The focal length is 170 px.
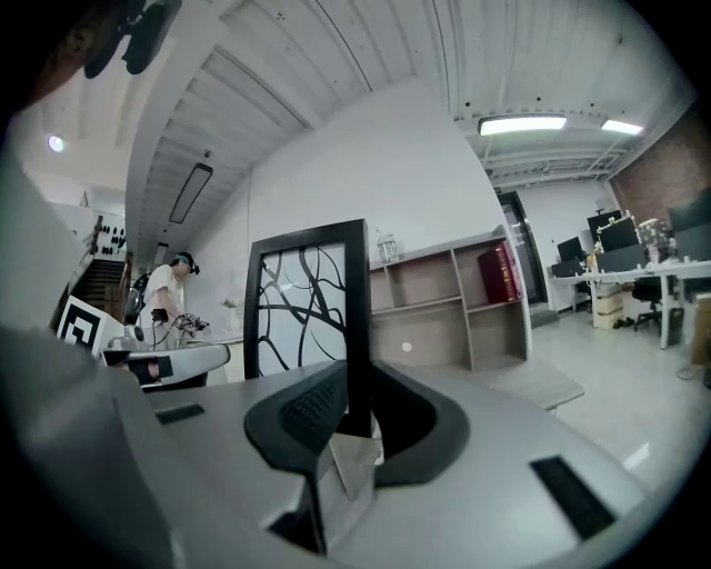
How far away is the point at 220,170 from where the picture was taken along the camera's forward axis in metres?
1.49

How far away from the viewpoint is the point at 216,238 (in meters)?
1.91

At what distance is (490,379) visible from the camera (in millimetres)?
494

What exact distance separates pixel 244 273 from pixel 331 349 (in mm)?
1775

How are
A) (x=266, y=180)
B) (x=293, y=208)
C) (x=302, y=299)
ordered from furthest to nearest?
(x=266, y=180), (x=293, y=208), (x=302, y=299)

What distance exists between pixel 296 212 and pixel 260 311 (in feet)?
4.28

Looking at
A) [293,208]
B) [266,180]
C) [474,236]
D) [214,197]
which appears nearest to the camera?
[474,236]

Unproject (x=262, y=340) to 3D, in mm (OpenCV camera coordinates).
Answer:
(-83, 51, 129)

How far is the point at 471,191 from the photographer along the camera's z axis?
2.406 ft

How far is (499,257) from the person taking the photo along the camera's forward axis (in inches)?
21.87

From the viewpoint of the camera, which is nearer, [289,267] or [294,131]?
[289,267]

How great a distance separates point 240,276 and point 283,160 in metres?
1.25

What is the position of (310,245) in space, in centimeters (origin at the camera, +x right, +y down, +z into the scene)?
(-4.0, -3.1, 13.5)

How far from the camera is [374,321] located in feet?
3.04

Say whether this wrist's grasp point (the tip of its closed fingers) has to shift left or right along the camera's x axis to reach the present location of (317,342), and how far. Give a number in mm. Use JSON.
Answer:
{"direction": "left", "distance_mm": 25}

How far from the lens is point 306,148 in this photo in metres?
1.26

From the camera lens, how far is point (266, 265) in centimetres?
14.0

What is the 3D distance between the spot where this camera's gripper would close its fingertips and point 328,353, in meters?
0.02

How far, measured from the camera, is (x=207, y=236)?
2.11 metres

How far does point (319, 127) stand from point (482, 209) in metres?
1.56

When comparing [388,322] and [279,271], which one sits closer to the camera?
[279,271]

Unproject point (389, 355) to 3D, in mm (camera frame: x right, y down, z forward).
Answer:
(174, 409, 884)

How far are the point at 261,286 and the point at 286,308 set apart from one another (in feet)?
0.11

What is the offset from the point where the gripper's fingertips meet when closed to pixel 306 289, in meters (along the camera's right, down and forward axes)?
(-0.035, -0.047, 0.024)

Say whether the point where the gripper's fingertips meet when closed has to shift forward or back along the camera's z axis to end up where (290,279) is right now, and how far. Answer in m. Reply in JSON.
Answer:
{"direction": "forward", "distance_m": 0.028}

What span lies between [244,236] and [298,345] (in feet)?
6.21

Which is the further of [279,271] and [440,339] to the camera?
[440,339]
